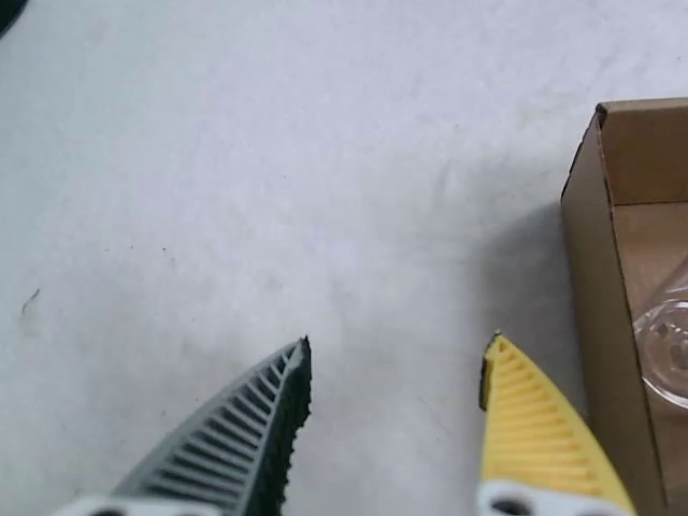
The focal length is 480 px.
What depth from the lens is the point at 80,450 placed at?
18.2 centimetres

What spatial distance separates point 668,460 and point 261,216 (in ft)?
0.577

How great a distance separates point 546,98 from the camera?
228mm

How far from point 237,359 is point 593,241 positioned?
13.4 centimetres

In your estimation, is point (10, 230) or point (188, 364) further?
point (10, 230)

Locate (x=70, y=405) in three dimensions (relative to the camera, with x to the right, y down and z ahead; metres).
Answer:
(-0.107, 0.057, 0.190)

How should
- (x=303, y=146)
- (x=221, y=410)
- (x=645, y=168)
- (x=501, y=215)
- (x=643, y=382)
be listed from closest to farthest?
(x=221, y=410)
(x=643, y=382)
(x=645, y=168)
(x=501, y=215)
(x=303, y=146)

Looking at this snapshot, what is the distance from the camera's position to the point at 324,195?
0.722ft

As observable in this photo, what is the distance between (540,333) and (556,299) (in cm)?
1.5

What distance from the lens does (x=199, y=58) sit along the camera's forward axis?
276mm

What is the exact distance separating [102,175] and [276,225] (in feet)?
0.325

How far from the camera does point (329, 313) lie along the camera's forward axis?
193 millimetres

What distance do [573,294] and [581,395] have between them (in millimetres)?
37

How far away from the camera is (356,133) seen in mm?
234

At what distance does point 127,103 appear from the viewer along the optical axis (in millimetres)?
267

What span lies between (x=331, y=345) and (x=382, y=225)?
0.057 meters

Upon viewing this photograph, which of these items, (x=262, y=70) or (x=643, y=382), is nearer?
(x=643, y=382)

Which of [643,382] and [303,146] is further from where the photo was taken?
[303,146]

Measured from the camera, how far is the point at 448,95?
23.7cm

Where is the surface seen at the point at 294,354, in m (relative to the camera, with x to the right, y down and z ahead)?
(-0.012, 0.022, 0.112)

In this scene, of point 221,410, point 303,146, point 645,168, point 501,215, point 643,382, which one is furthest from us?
point 303,146

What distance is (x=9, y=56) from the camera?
1.001 ft

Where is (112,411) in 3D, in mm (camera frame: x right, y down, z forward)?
(-89, 58, 187)
